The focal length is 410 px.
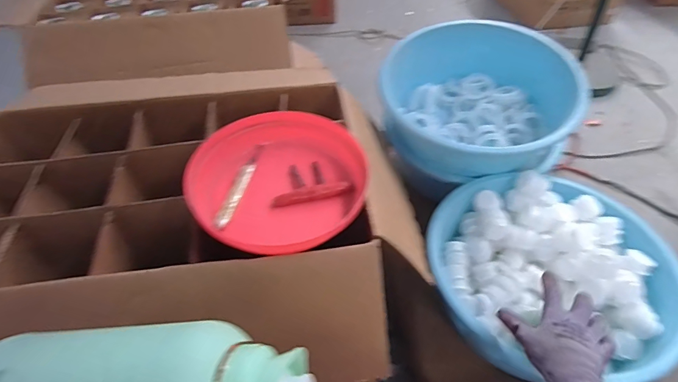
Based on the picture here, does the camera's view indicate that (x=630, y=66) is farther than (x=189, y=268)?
Yes

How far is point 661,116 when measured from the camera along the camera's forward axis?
1448 mm

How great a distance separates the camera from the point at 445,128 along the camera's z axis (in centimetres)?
84.7

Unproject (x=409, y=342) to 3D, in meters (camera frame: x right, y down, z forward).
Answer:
(0.121, 0.260, 0.705)

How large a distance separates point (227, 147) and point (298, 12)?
52.44 inches

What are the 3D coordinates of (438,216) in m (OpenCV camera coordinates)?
(0.166, 0.042, 0.683)

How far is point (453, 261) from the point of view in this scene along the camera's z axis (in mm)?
679

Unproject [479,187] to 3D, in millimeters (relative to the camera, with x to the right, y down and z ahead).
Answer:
(248, -7, 723)

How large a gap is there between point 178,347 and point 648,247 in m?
0.680

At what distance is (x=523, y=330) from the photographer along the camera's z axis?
1.574 ft

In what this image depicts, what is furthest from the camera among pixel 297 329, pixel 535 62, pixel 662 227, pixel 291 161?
pixel 662 227

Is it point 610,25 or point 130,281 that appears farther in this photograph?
point 610,25

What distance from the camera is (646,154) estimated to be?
136.3 centimetres

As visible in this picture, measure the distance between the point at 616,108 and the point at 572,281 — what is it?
117.5cm

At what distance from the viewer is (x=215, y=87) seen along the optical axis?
36.00 inches

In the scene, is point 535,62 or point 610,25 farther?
point 610,25

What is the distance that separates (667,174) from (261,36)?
130.8cm

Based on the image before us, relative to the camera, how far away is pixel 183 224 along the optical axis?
24.12 inches

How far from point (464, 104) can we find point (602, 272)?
0.421 meters

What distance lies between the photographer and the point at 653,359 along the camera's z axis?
52.5cm

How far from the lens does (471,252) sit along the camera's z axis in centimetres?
68.8

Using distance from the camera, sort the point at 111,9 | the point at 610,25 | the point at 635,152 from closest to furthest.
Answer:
1. the point at 111,9
2. the point at 635,152
3. the point at 610,25

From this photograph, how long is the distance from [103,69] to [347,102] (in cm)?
72.1
